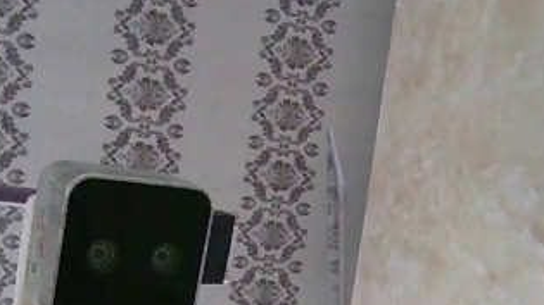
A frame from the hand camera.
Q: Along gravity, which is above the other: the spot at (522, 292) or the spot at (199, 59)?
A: the spot at (199, 59)
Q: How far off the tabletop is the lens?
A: approx. 0.203 meters
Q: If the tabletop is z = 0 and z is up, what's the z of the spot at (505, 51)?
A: approx. 0.000 meters
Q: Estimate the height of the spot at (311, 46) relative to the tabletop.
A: approx. 0.055 meters
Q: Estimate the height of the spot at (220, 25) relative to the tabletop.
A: approx. 0.143 meters
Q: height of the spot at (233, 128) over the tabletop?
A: approx. 0.120 meters
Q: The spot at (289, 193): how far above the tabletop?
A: approx. 0.057 meters
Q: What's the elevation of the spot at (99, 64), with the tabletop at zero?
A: approx. 0.245 meters
